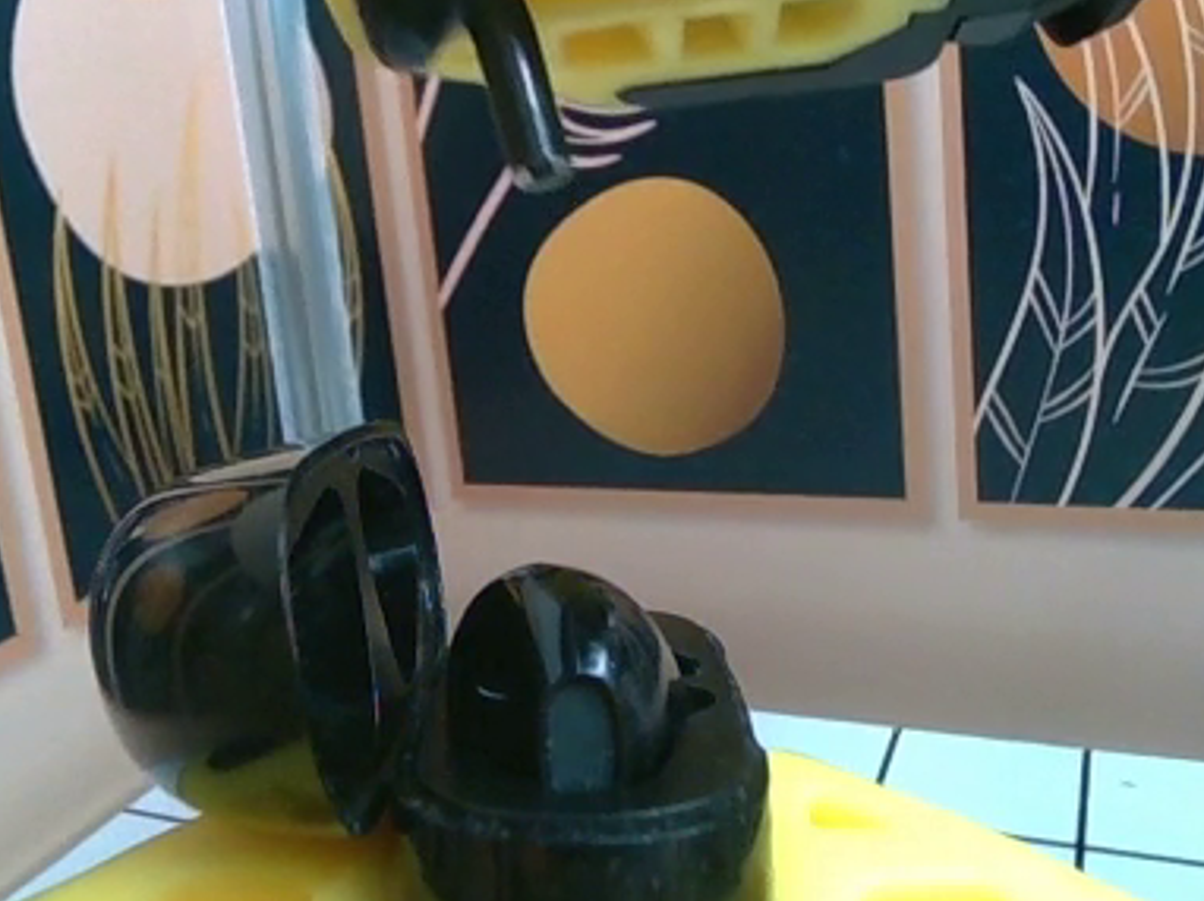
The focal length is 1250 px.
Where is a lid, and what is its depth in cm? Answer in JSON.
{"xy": [266, 637], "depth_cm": 6.7}
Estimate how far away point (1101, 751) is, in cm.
66.4
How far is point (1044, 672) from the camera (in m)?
0.741
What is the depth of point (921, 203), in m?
0.714
